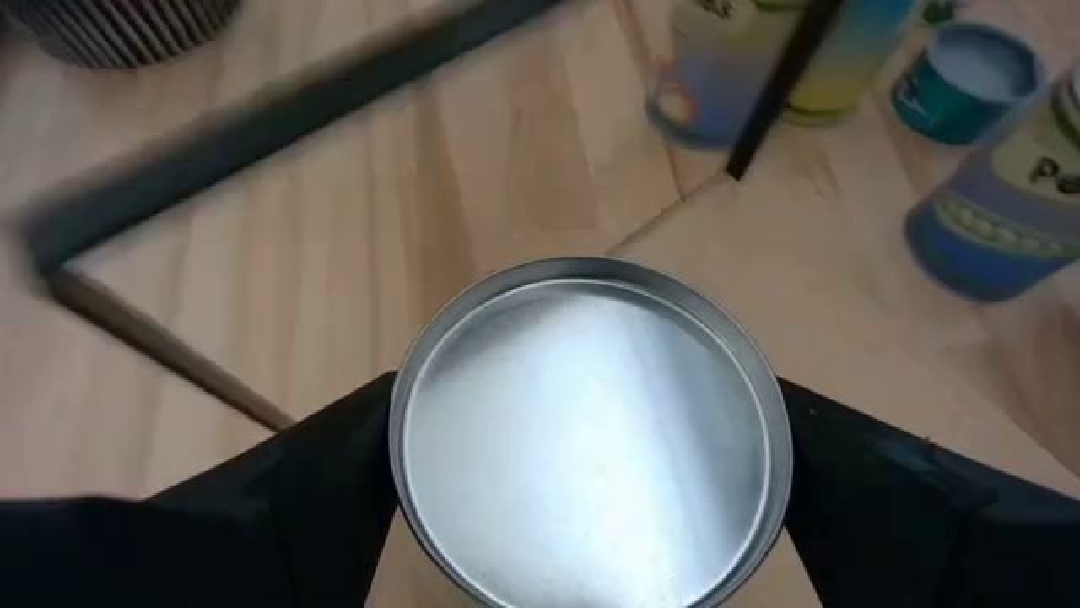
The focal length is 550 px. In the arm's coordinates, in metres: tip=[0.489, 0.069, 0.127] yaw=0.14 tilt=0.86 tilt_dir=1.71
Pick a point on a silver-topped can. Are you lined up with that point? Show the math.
Silver-topped can: at (591, 429)
Going straight down, the gripper lands at: (594, 404)
Error right in the picture ≈ -0.001 m
Error up in the picture ≈ -0.010 m
Picture right, in the arm's axes = (cos(yaw), sin(yaw)) = (cos(0.14), sin(0.14)) = (0.990, 0.140)
Picture up, in the arm's axes = (-sin(yaw), cos(yaw)) = (-0.140, 0.990)
Move = error right × picture right + error up × picture up = -0.001 × (0.990, 0.140) + (-0.010) × (-0.140, 0.990) = (0.000, -0.010) m
Target = tip + move = (0.489, 0.069) + (0.000, -0.010) = (0.489, 0.059) m
Length of the move = √(0.000² + (-0.010)²) = 0.010 m
Lined up (within 0.02 m)? 0.010 < 0.02, so yes
